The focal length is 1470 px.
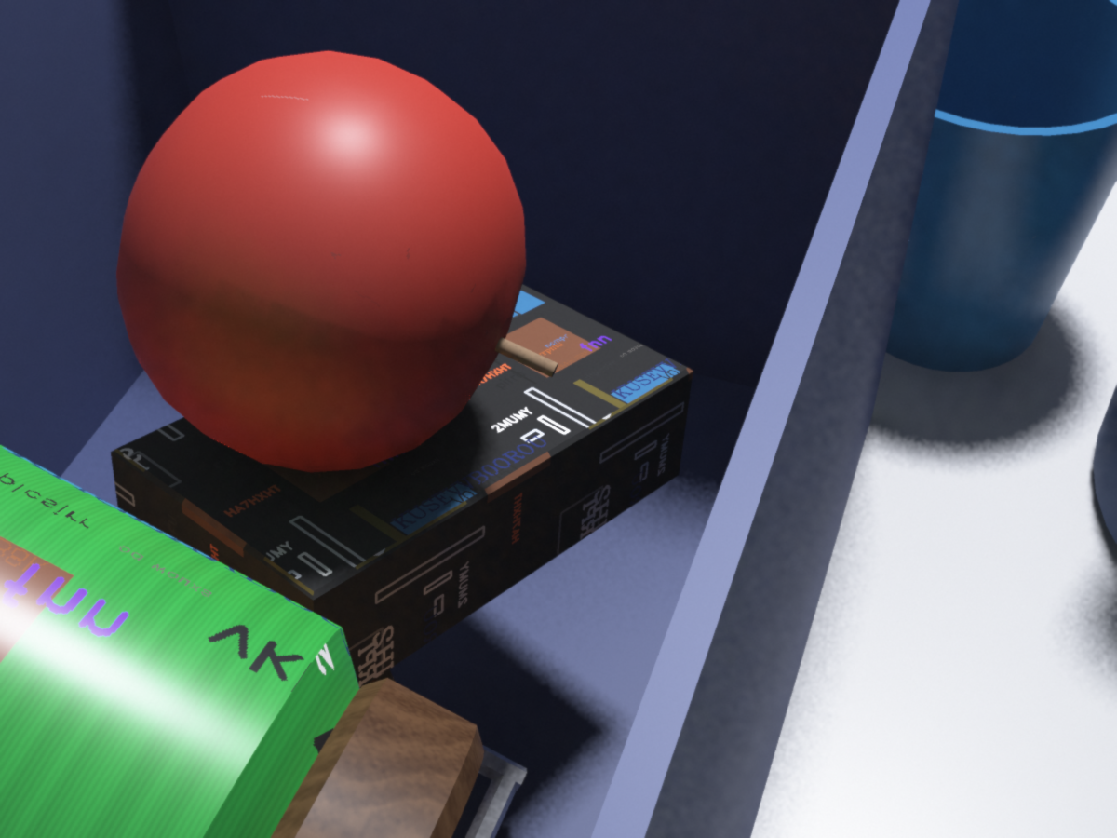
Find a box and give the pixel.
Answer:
(437, 497)

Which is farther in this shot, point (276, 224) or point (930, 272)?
point (930, 272)

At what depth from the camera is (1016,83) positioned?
409mm

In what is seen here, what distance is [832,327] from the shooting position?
19.6 centimetres

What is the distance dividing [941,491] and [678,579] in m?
0.077

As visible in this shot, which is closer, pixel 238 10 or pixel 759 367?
pixel 238 10

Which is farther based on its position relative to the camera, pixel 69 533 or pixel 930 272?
pixel 930 272

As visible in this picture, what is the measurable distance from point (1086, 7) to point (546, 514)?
0.224 metres

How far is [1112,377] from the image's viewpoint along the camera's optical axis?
41.0 centimetres

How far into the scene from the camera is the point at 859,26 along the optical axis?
0.318 meters

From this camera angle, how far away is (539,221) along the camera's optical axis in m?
0.388

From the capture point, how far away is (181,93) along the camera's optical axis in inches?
15.59

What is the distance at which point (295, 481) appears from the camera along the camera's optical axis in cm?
24.7

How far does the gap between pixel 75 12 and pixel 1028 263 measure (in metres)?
0.242

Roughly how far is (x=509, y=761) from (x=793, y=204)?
0.150 m

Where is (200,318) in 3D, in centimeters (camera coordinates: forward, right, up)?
(21.1, -5.2, 1.4)

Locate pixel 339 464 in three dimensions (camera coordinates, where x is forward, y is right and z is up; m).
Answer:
(0.232, -0.035, -0.007)

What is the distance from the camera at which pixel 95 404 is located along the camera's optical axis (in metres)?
0.392
